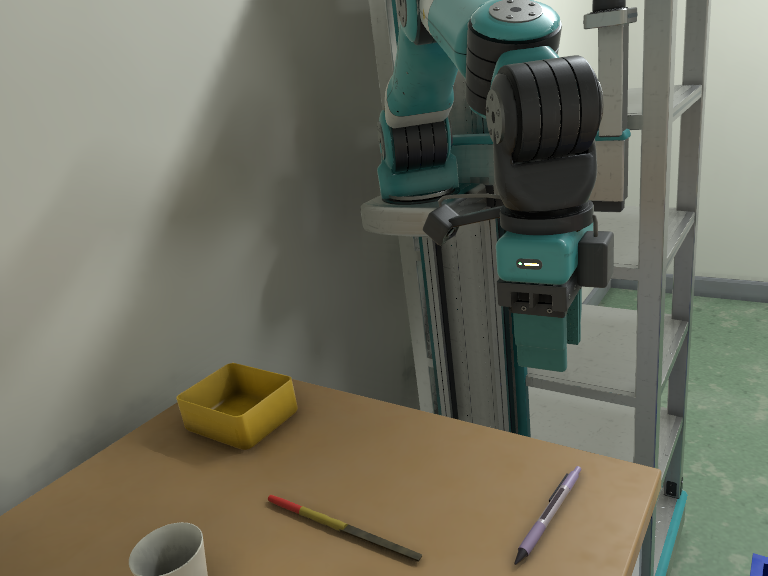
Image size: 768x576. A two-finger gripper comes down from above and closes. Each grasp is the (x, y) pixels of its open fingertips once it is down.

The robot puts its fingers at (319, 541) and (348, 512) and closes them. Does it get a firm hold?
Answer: Yes

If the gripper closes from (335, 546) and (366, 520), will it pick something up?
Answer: Yes

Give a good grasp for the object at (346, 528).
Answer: [[330, 539], [348, 517]]

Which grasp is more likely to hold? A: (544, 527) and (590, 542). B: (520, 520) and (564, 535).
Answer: B

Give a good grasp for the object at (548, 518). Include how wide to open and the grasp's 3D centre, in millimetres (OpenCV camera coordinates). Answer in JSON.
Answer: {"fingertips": [[534, 509], [566, 521]], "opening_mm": 31, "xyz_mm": [156, 214, 576]}

